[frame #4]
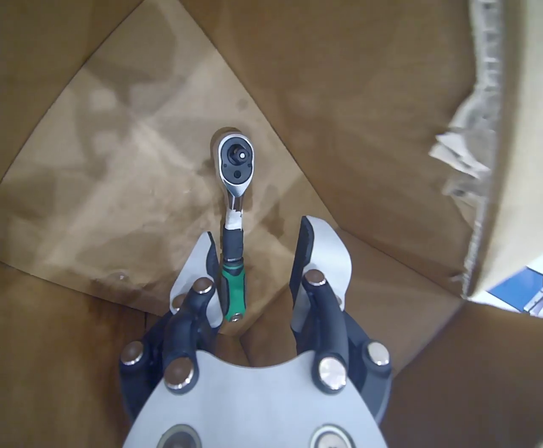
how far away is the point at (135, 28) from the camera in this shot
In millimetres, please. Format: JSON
{"value_mm": 117}
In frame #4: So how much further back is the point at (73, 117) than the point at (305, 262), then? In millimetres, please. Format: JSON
{"value_mm": 32}
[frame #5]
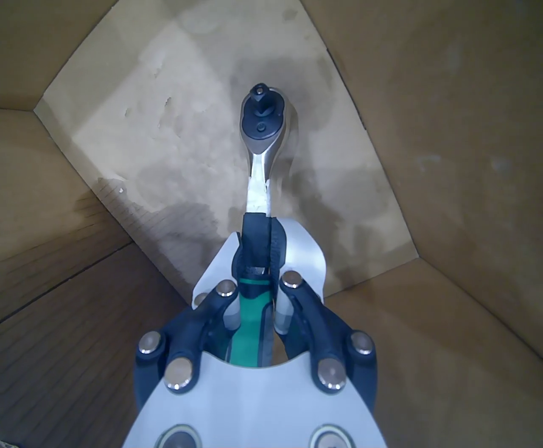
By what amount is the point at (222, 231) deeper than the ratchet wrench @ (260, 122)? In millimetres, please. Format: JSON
{"value_mm": 73}
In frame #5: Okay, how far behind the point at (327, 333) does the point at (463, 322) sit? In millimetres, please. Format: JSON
{"value_mm": 53}
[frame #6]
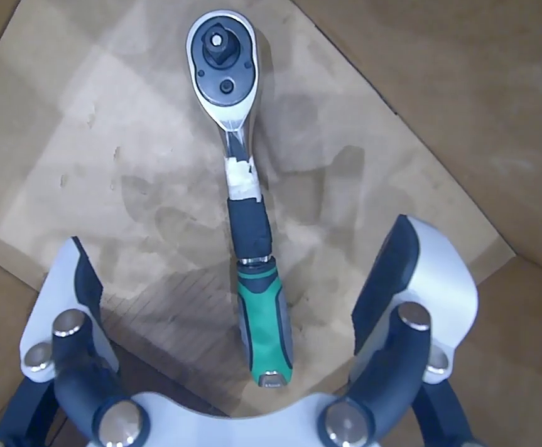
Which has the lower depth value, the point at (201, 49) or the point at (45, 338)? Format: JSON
{"value": "point at (45, 338)"}
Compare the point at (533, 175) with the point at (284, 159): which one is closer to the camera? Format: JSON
{"value": "point at (533, 175)"}
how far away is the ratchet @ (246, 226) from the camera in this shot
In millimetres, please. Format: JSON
{"value_mm": 155}
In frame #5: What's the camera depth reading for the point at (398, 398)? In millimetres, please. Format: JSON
{"value_mm": 110}
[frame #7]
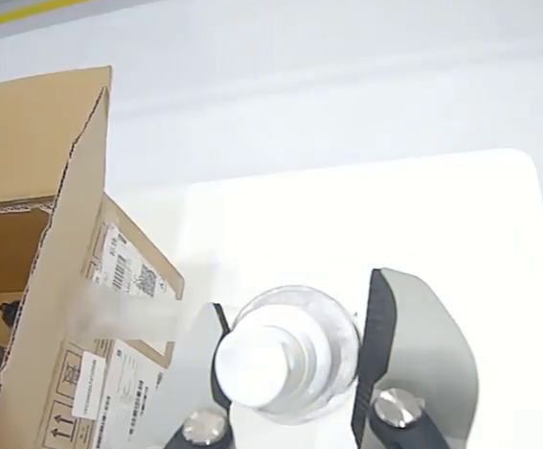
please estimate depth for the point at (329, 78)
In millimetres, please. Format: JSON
{"value_mm": 1584}
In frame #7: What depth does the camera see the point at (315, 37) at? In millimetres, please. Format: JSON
{"value_mm": 1725}
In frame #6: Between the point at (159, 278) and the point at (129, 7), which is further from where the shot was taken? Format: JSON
{"value": "point at (159, 278)"}
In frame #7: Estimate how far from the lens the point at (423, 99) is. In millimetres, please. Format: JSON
{"value_mm": 1429}
